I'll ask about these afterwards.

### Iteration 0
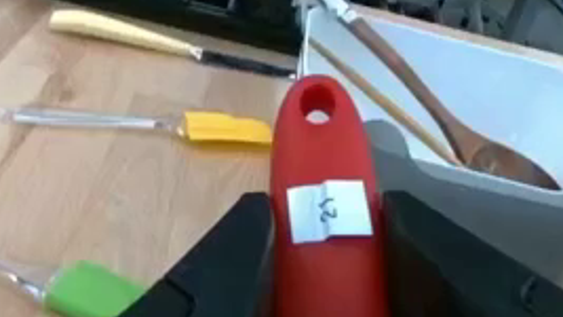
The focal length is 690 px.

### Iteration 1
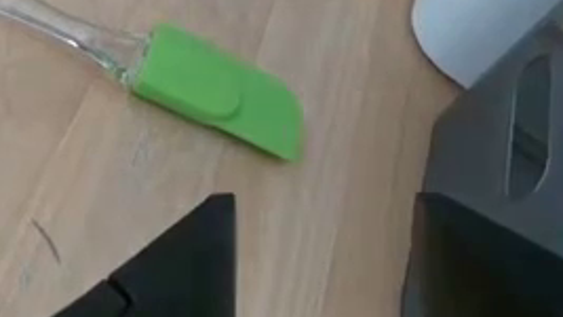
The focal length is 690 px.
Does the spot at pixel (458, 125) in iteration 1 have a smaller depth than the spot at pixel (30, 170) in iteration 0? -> yes
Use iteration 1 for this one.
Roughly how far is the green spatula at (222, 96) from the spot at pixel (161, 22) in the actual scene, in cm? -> ~3.5 centimeters
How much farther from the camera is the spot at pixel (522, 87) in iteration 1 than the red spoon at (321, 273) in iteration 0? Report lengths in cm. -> 13.2 centimeters
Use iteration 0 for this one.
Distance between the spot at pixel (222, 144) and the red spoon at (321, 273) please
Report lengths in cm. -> ~34.5 centimeters
